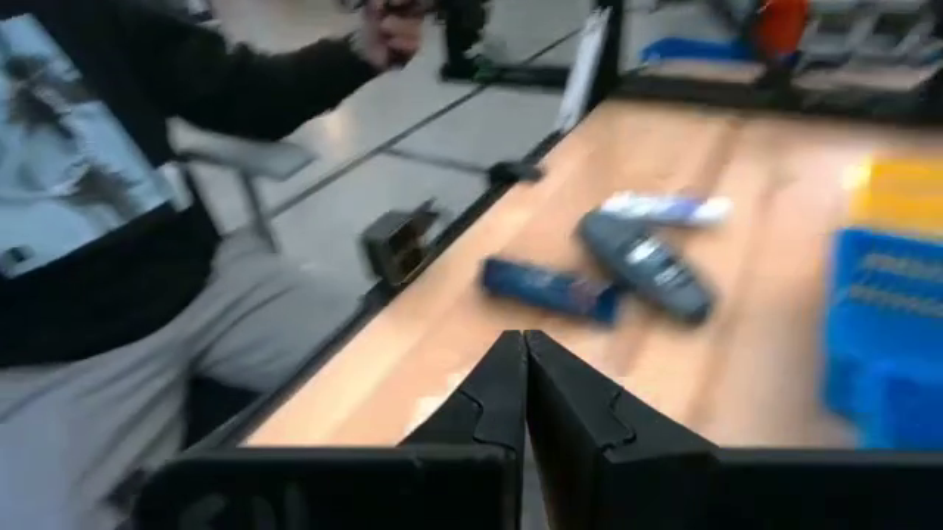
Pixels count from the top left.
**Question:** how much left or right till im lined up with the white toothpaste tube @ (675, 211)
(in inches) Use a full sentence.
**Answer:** The left-right offset of the white toothpaste tube @ (675, 211) with respect to the end effector is 6.3 inches to the right.

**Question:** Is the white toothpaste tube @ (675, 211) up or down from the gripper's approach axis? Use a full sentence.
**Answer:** For pointing at the white toothpaste tube @ (675, 211), the required vertical shift in the gripper frame is down.

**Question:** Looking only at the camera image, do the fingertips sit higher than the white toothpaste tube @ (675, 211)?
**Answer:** No.

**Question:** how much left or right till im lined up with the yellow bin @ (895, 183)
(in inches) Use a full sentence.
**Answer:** The left-right offset of the yellow bin @ (895, 183) with respect to the end effector is 11.9 inches to the right.

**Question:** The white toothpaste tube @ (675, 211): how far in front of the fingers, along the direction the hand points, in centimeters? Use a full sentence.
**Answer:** Depth-wise, along the approach, the white toothpaste tube @ (675, 211) lies in front of the fingers by 29.7 centimeters.

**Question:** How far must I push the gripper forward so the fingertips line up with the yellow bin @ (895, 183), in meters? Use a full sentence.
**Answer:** The forward offset of the yellow bin @ (895, 183) from the gripper's fingertips along the gripper's pointing direction is 0.255 meters.

